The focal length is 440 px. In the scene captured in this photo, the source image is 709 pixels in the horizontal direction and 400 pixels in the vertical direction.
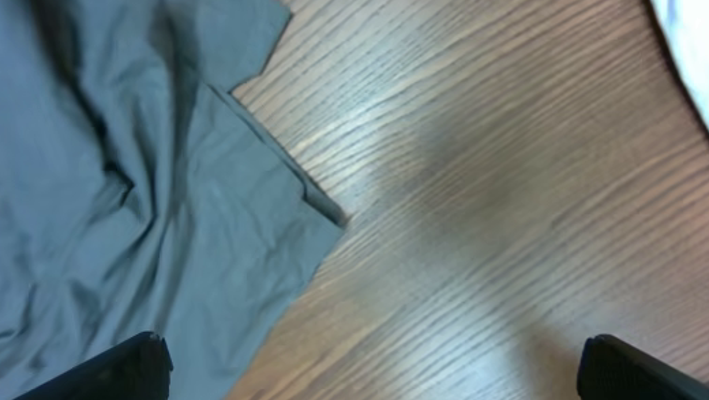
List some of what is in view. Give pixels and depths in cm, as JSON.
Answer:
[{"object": "trouser hem", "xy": [104, 198], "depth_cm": 35.0}]

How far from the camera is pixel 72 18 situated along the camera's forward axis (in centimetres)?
37.4

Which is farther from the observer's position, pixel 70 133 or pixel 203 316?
pixel 203 316

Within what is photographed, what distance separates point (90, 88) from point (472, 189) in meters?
0.333

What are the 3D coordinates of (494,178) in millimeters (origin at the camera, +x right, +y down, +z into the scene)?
(113, -18, 353)

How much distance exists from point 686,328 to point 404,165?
0.893 feet

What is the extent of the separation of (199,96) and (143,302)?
0.192m

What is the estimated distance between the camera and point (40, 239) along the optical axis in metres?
0.372

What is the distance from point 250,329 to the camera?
0.403 meters

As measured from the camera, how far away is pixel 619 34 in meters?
0.322

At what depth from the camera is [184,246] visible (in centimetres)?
39.7

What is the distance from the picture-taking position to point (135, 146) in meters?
0.377

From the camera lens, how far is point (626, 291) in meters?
0.356

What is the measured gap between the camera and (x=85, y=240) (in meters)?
0.355

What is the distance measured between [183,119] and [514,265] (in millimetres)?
303

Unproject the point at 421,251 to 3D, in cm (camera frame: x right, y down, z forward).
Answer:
(5.7, 4.4, 37.2)

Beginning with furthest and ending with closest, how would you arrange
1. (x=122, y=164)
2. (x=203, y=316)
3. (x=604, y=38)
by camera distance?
(x=203, y=316)
(x=122, y=164)
(x=604, y=38)

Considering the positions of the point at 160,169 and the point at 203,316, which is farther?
the point at 203,316
